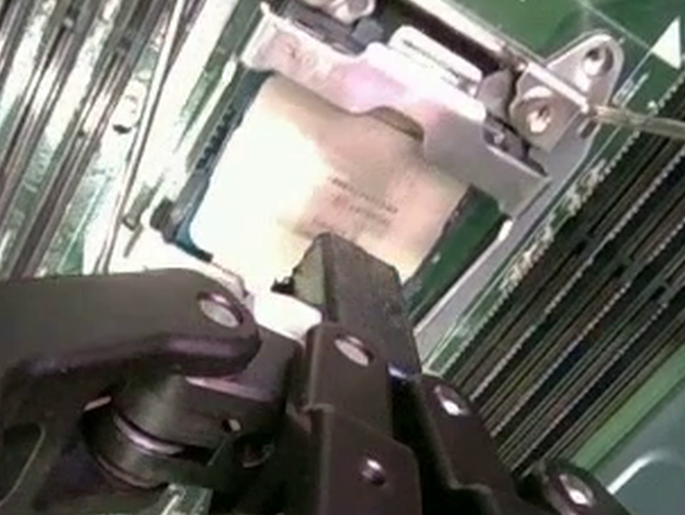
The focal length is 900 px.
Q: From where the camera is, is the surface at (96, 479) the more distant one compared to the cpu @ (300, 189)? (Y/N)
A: N
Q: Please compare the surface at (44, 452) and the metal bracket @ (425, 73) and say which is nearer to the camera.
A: It's the surface at (44, 452).
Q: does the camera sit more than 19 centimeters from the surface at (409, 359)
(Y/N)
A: N
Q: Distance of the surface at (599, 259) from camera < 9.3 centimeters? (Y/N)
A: N
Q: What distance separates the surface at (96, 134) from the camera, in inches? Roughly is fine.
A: Approximately 7 inches.
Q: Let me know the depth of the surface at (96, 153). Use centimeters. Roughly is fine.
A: It's about 17 centimeters away.
